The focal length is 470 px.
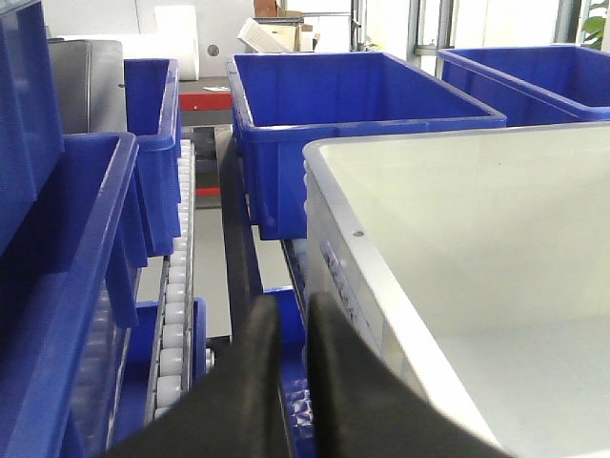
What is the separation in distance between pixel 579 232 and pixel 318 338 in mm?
446

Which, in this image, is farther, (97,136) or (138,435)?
(97,136)

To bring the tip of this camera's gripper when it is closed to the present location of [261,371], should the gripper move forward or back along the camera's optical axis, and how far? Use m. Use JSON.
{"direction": "back", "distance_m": 0.037}

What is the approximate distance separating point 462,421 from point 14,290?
20.09 inches

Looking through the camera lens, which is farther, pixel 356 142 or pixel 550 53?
pixel 550 53

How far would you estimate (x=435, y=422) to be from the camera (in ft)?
0.221

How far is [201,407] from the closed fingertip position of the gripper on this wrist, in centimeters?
5.3

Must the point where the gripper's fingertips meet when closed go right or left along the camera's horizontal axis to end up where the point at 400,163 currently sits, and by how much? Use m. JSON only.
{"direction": "right", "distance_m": 0.087}

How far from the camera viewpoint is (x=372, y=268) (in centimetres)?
23.1

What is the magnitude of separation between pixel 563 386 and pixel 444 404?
1.104 ft

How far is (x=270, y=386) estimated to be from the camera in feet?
0.290

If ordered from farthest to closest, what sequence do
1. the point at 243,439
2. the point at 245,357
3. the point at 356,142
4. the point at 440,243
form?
the point at 440,243
the point at 356,142
the point at 245,357
the point at 243,439

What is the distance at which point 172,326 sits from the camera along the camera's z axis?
52.1 centimetres

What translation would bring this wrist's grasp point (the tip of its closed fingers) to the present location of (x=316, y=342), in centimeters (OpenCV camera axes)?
(0.5, -0.1, -1.6)

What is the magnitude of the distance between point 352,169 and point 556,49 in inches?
38.47

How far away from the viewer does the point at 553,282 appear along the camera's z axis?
47.9 cm

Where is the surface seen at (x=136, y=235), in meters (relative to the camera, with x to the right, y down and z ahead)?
(-0.174, 0.028, 0.520)

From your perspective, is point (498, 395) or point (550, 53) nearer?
point (498, 395)

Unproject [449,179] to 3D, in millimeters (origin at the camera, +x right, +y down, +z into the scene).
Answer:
(132, -25, 402)

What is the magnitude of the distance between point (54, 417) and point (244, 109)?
473mm

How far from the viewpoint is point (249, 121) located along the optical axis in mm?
589

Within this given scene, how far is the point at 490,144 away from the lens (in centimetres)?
39.6

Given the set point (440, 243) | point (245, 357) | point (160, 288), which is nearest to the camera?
point (245, 357)

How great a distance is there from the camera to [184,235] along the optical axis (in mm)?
671

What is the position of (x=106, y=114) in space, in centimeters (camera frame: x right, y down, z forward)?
(-27.4, -13.9, 69.0)

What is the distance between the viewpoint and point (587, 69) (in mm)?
1090

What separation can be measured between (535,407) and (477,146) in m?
0.229
